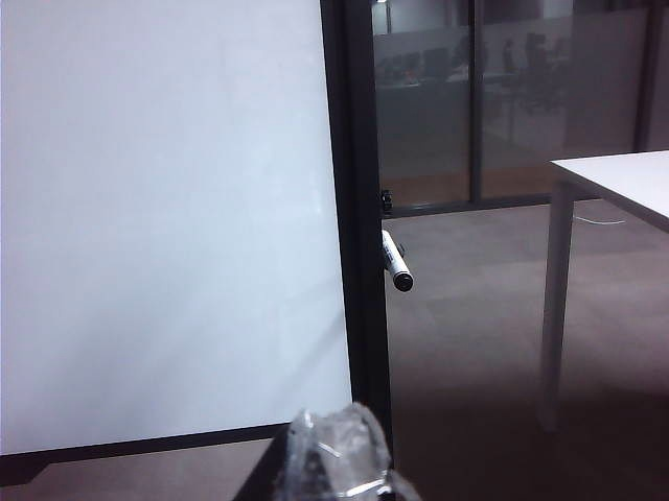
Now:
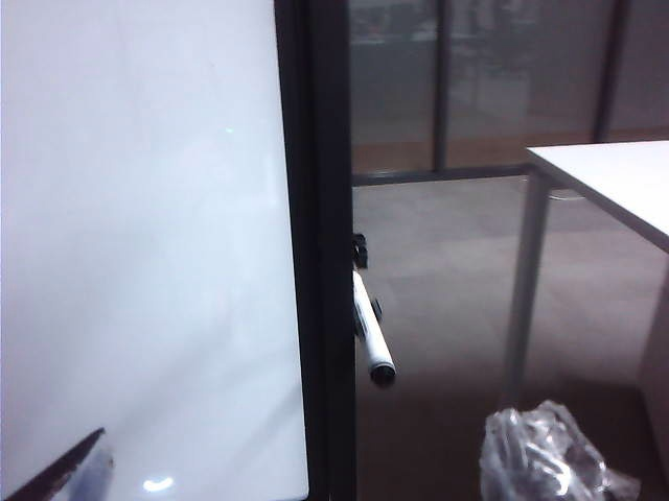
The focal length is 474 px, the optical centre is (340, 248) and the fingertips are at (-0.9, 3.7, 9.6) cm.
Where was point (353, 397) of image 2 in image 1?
[385, 311]
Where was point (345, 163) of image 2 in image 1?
[373, 135]
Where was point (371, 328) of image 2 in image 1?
[396, 258]
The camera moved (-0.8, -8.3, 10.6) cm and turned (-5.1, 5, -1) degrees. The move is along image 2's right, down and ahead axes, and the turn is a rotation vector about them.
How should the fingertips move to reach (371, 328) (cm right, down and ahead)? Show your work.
In image 1: (396, 258)
Lens distortion: small
Corrected for the turn = (396, 258) rotated by (5.1, -5, 1) degrees = (355, 216)
Parallax in y = 216 - 328 = -112 px
Pixels from centre = 216 - 248 = -32 px
Depth = (focal length × move down - pixels from centre × move ahead) / parallax = (474 × (-8.3) - (-32) × 10.6) / (-112) = (-3934.2 - (-339.2)) / (-112) = -3595 / (-112) = 32.1 cm
Right of the camera = (x - centre x) × depth / focal length = (371 - 340) × 32.1 / 474 = 2.1 cm
Down from the camera = (y - centre y) × depth / focal length = (328 - 248) × 32.1 / 474 = 5.4 cm
From the fingertips = (right, down, depth) - fingertips = (2.1, 5.4, 32.1) - (-0.9, 3.7, 9.6) = (3.0, 1.7, 22.5) cm
Would closing now pinch that exact spot? no
